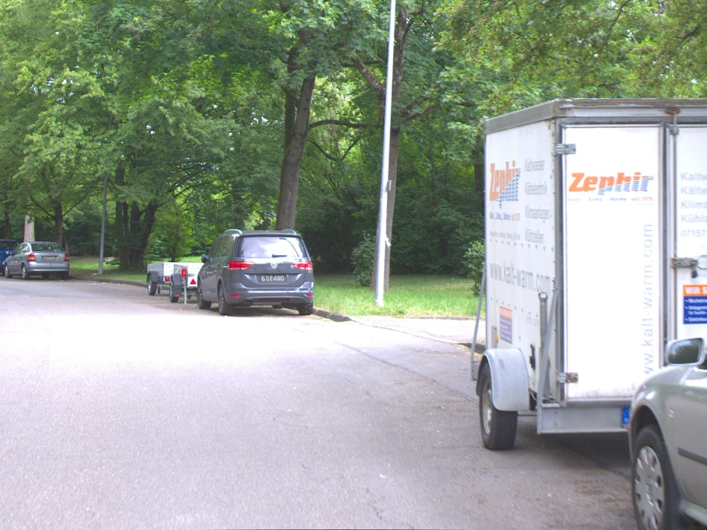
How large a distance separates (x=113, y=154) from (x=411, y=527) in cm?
4671

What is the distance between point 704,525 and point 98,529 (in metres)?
3.07

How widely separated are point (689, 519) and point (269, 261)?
21.5m

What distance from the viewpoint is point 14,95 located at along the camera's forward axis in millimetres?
57164

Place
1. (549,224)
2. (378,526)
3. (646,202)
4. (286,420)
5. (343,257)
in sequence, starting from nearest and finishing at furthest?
(378,526) → (646,202) → (549,224) → (286,420) → (343,257)

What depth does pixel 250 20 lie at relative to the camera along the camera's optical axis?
118 ft

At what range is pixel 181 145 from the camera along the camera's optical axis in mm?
51646

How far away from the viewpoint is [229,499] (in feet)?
28.4

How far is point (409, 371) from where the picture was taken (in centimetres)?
1619

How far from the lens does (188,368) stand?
1625 centimetres

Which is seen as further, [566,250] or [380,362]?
[380,362]

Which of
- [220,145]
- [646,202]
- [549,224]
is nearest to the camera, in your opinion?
[646,202]

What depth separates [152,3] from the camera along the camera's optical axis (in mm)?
36483

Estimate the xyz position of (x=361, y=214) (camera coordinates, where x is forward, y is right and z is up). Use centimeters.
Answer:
(6262, 34, 207)

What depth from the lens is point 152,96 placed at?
46249 millimetres

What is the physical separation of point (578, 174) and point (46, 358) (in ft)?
31.0

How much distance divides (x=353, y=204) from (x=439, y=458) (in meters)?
49.7

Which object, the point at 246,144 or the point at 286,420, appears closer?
the point at 286,420

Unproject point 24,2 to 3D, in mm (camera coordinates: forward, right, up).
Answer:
(55490, -12105, 9591)

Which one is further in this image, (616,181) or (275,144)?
(275,144)

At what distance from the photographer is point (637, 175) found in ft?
31.2

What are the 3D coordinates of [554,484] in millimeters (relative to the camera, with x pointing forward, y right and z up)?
(9358, 1237, -1343)

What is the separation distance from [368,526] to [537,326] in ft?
9.62
